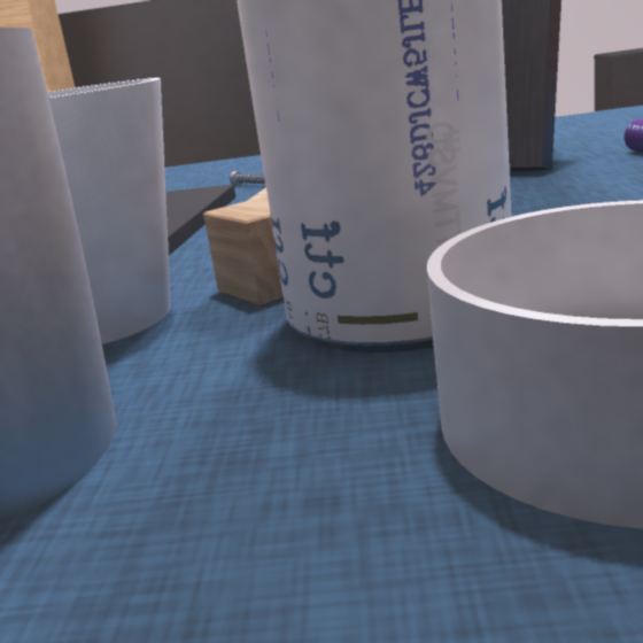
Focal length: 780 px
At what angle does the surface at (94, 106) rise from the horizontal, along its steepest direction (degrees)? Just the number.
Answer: 81
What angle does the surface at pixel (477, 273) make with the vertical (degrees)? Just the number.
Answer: 0
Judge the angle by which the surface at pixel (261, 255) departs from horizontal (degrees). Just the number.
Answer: 90
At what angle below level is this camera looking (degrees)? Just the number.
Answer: 20
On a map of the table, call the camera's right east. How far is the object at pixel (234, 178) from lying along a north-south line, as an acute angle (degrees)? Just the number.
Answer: 45
